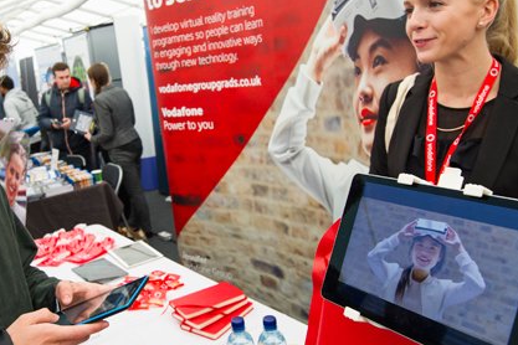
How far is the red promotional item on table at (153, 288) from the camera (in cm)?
203.9
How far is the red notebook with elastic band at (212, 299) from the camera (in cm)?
180.1
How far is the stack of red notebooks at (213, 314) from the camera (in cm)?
171.4
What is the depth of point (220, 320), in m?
1.680
